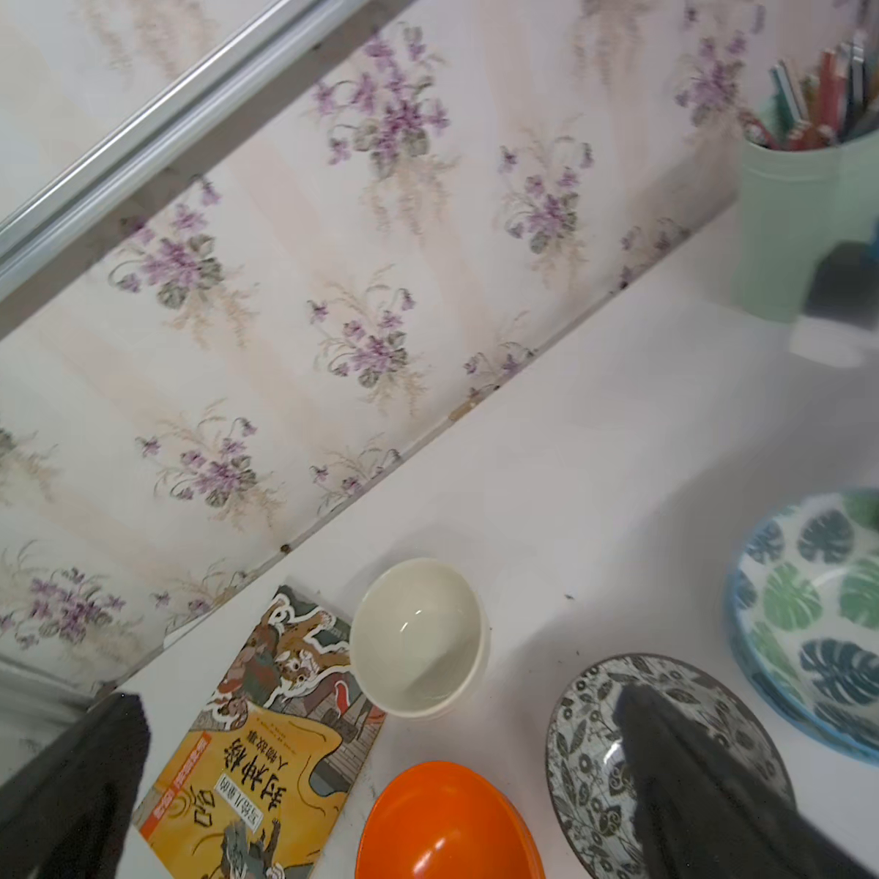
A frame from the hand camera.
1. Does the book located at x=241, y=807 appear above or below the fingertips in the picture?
Below.
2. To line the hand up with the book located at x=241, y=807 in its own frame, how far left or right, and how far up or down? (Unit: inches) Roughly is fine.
5 inches left, 15 inches down.
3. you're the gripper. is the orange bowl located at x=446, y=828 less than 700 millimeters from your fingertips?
Yes.
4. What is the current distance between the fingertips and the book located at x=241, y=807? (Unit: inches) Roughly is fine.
17 inches.
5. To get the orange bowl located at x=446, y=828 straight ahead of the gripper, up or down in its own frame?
Down.
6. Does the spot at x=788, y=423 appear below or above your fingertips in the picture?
Above.
